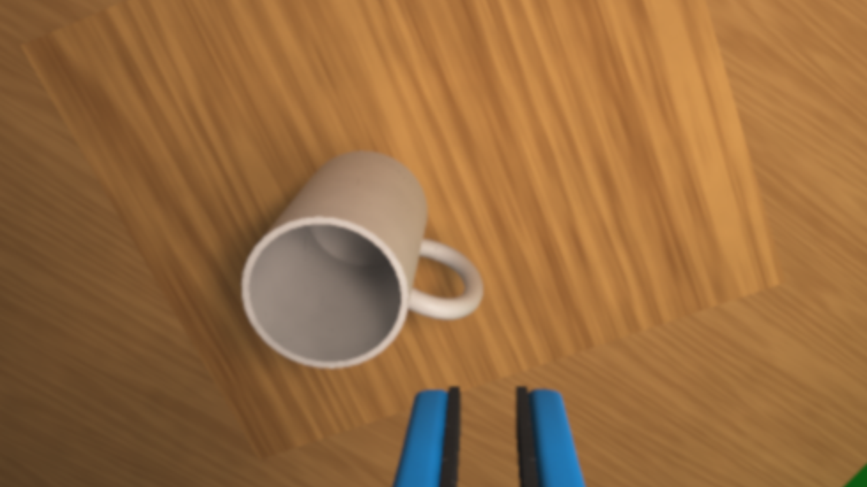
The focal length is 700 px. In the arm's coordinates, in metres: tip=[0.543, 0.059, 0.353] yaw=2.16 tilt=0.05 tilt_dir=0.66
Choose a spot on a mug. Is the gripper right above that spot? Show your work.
Mug: at (344, 273)
Where the gripper would land: (485, 102)
Gap right in the image ≈ -0.082 m
Gap up in the image ≈ -0.096 m
Image right, in the arm's axes = (cos(yaw), sin(yaw)) = (cos(2.16), sin(2.16)) = (-0.556, 0.831)
Image up, in the arm's axes = (-sin(yaw), cos(yaw)) = (-0.831, -0.556)
Move = gap right · image right + gap up · image up = -0.082 · (-0.556, 0.831) + (-0.096) · (-0.831, -0.556) = (0.125, -0.015) m
Goal = tip + move = (0.543, 0.059) + (0.125, -0.015) = (0.668, 0.044) m
Length of the move = √(0.125² + (-0.015)²) = 0.126 m
Lined up (within 0.02 m)? 0.126 ≥ 0.02, so no
